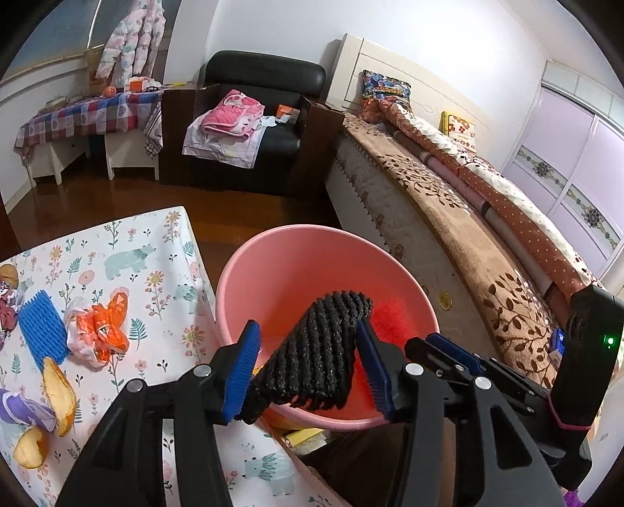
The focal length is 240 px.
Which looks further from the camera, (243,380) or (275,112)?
(275,112)

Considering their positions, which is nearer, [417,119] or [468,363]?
[468,363]

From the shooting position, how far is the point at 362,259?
0.30 meters

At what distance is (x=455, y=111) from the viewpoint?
1485 mm

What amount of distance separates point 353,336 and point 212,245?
3.071 ft

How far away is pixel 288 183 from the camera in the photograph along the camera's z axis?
4.004 ft

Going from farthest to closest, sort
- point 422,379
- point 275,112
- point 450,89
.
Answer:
point 450,89
point 275,112
point 422,379

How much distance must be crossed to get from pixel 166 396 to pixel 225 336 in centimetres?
9.5

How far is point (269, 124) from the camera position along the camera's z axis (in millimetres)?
1080

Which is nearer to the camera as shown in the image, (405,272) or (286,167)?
(405,272)

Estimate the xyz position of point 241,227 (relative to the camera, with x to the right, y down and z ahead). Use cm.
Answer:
(-30.9, -17.0, 105.5)

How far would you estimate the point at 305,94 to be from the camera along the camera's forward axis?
1303 millimetres

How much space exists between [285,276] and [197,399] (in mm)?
248

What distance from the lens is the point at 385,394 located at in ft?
0.23

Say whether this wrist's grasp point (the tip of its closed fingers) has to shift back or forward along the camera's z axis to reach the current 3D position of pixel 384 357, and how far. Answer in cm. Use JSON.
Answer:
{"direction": "back", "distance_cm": 4.5}

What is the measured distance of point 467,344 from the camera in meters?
0.40

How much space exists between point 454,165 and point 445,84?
1380 mm

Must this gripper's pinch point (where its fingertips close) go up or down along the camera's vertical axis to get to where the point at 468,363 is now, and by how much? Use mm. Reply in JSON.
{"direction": "down", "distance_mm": 43}

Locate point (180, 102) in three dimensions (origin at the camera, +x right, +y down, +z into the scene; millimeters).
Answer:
(-608, -762, 819)

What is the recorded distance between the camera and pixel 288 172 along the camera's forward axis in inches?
46.26

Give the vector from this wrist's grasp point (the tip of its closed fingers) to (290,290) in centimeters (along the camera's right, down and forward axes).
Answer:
(-2.7, 0.1, 20.2)

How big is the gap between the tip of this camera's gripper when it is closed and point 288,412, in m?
0.06

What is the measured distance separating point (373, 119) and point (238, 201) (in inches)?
37.57

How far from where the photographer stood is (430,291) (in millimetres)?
533

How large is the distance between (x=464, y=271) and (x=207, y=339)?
1.567ft

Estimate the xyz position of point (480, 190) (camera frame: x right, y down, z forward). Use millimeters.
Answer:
(560, -243, 619)

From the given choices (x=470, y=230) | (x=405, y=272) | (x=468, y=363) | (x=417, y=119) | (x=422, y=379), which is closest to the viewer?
(x=422, y=379)
